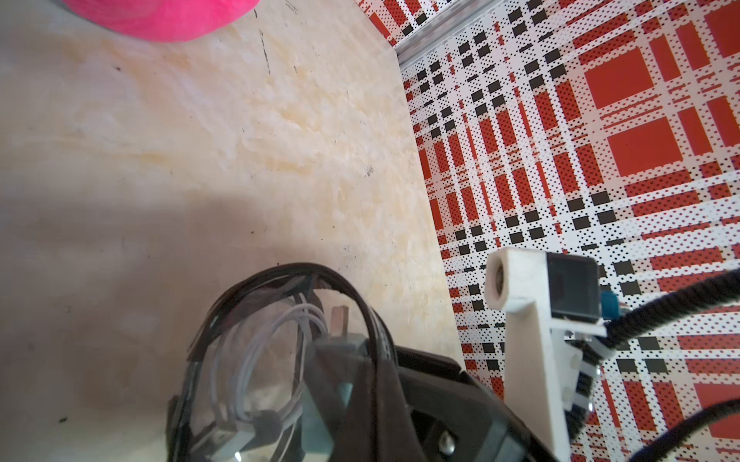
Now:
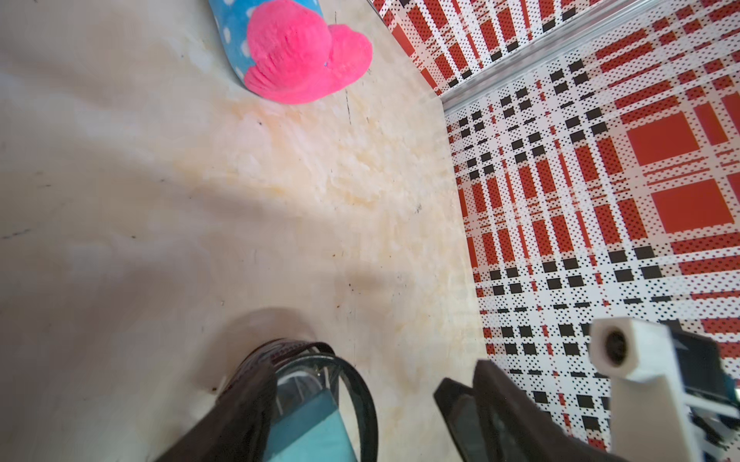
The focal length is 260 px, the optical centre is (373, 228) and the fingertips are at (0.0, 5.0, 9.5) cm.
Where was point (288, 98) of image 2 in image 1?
[150, 31]
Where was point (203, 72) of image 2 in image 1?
out of view
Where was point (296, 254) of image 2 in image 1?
[193, 235]
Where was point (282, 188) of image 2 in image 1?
[164, 154]
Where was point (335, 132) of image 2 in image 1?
[246, 83]
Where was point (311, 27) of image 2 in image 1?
out of view
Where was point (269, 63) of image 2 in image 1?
out of view
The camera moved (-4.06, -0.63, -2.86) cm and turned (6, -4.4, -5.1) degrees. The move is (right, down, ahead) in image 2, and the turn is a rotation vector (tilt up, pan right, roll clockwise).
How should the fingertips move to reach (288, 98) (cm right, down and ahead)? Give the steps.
Same point in image 1: (150, 31)
Lens distortion: small
Corrected for the turn = (150, 31) rotated by (-6, 4.4, 5.1) degrees = (211, 64)
Parallax in x = 211 - 288 = -77 px
Pixels from centre = 211 - 373 = -162 px
Depth = (focal length × move right - pixels from centre × move ahead) / parallax = (260 × (-4.06) - (-162) × (-2.86)) / (-77) = (-1055.6 - 463.32) / (-77) = -1518.92 / (-77) = 19.7 cm
Right of the camera ≈ -6.5 cm
Down from the camera ≈ -9.2 cm
From the fingertips = (right, down, depth) - fingertips = (-6.5, -9.2, 19.7) - (0.0, 5.0, 9.5) = (-6.5, -14.2, 10.2) cm
Is that point where the fingertips would close? no
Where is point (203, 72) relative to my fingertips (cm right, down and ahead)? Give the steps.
Same point in image 1: out of view, so can't triangulate
Depth by eye ≈ 16.9 cm
Right of the camera ≈ -11.1 cm
Down from the camera ≈ -9.5 cm
From the fingertips = (right, down, depth) - fingertips = (-11.1, -9.5, 16.9) - (0.0, 5.0, 9.5) = (-11.1, -14.5, 7.4) cm
Is that point where the fingertips would close? no
